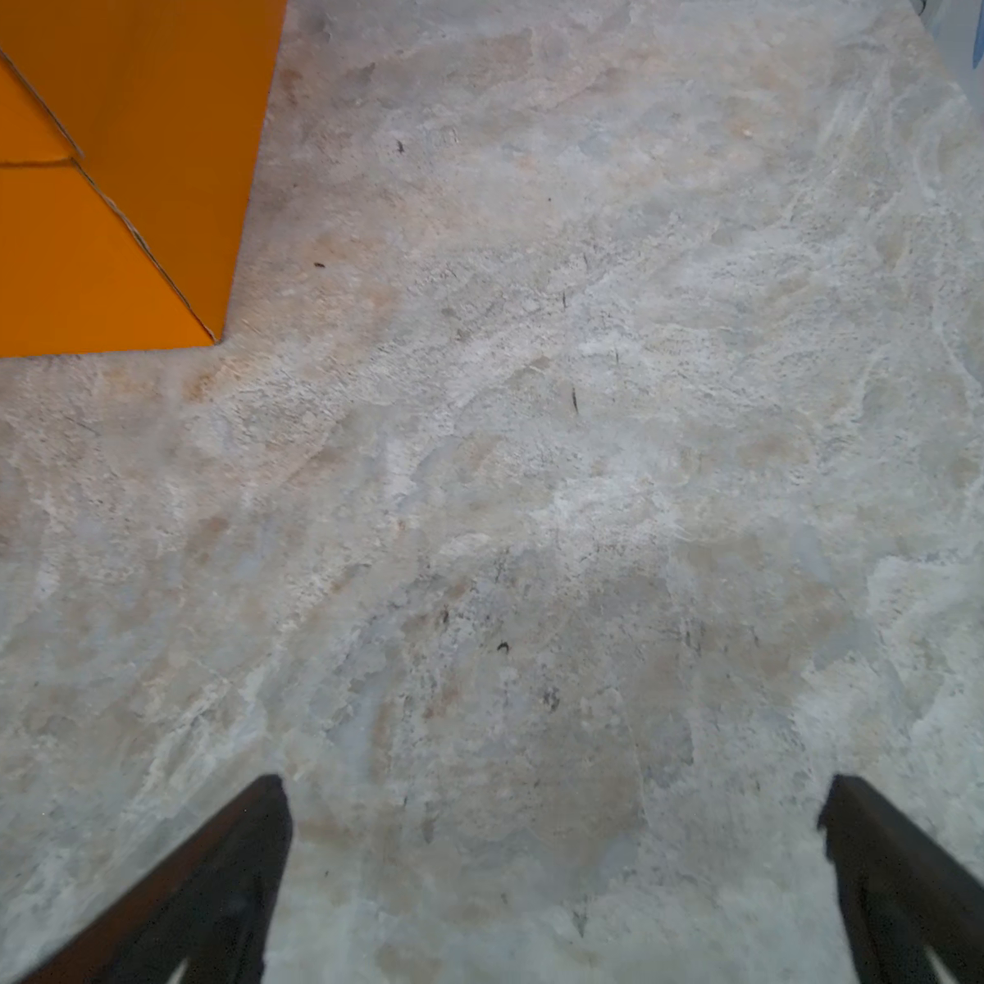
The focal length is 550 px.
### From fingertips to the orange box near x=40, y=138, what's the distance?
202 mm

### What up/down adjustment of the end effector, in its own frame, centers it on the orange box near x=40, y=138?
up: 101 mm

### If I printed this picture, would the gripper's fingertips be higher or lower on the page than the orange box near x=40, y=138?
lower

